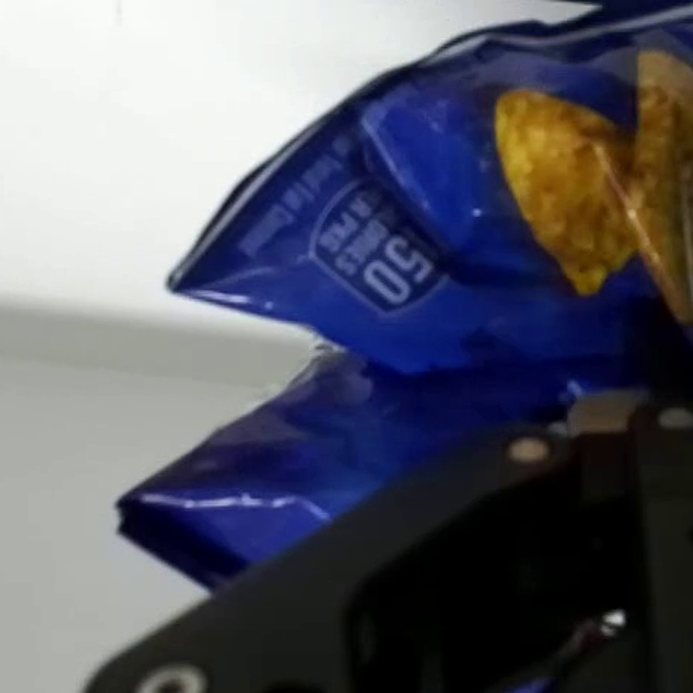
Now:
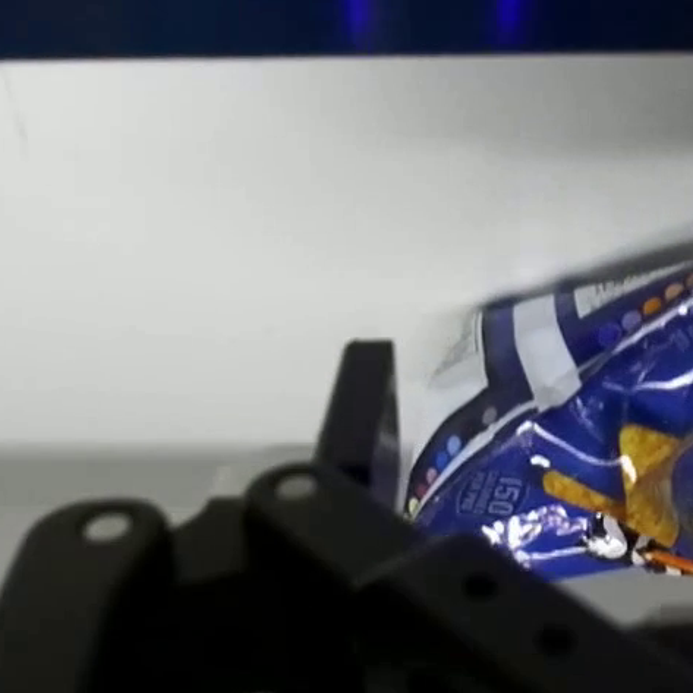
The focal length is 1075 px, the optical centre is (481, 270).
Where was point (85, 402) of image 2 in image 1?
[122, 270]
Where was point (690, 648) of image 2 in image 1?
on the gripper
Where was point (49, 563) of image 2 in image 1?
on the gripper
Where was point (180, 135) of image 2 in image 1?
[256, 32]
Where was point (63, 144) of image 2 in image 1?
[152, 28]
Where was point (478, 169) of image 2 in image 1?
hidden
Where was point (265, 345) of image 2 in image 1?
hidden
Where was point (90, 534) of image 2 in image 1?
on the gripper
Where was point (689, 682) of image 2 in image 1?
on the gripper
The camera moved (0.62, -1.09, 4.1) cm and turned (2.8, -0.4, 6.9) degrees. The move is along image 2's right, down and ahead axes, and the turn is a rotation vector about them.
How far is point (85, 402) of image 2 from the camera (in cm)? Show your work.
In image 1: (122, 270)
Lens distortion: small
With the camera's turn undone = (122, 270) rotated by (-2.8, 0.4, -6.9) degrees = (135, 365)
Disparity in x = 135 - 85 = 50 px
Pixels from centre = 135 - 481 = -346 px
Depth = (focal length * move right - pixels from centre * move ahead) / disparity = (1075 * 0.62 - (-346) * 4.1) / 50 = (666.5 - (-1418.6)) / 50 = 2085.1 / 50 = 41.7 cm
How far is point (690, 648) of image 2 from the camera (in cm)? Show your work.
In image 1: it moves with the camera, so can't triangulate
Depth by eye ~ 9.1 cm
